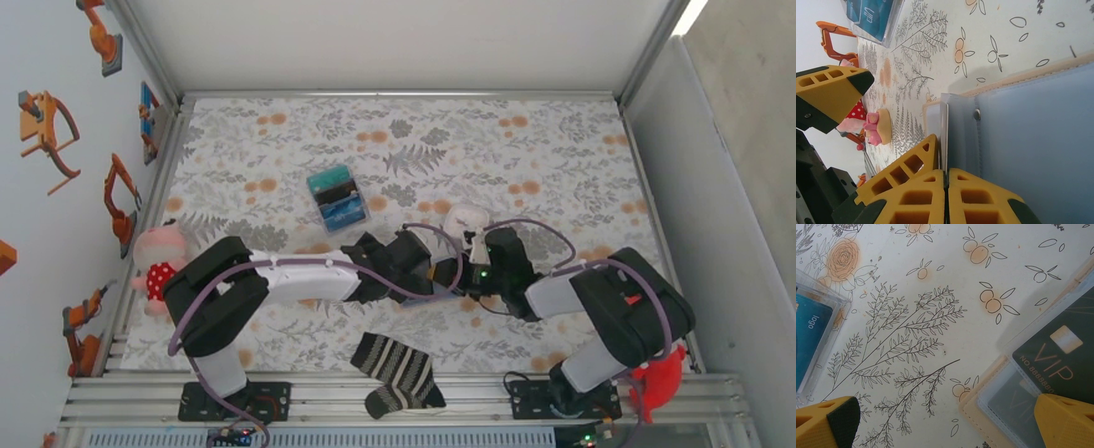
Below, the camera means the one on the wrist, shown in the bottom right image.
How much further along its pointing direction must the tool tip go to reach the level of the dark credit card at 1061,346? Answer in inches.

I'd say 0.4in.

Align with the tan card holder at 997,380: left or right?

Should be right.

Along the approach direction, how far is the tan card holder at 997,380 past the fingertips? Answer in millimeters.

18mm along the approach axis.

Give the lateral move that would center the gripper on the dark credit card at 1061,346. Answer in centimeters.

Should be 5.7cm to the right.

